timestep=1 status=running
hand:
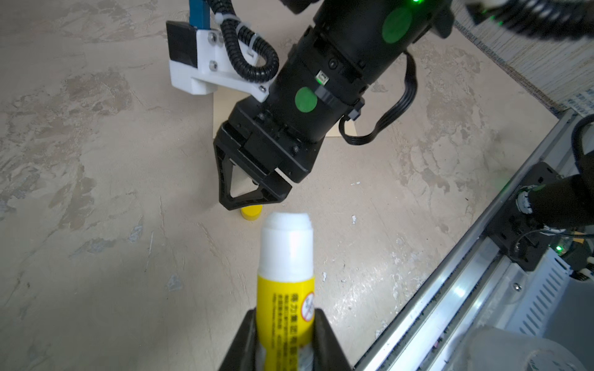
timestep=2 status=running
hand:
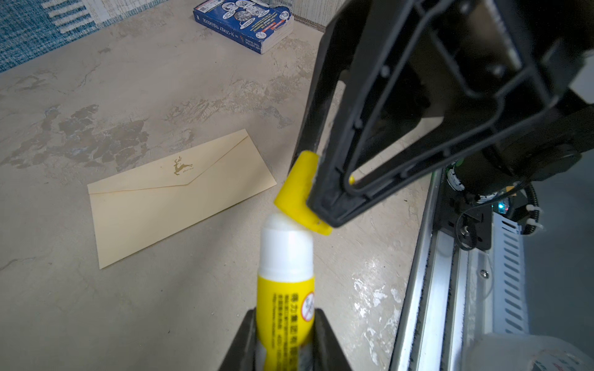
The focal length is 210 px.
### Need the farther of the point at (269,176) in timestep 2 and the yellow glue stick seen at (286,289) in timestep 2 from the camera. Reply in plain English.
It would be the point at (269,176) in timestep 2.

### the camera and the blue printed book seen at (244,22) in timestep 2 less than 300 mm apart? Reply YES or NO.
NO

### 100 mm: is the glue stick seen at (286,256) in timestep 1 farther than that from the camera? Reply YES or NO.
NO

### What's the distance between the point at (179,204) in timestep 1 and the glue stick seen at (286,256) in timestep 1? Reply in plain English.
My estimate is 216 mm.

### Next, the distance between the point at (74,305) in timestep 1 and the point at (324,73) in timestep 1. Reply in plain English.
Approximately 303 mm.

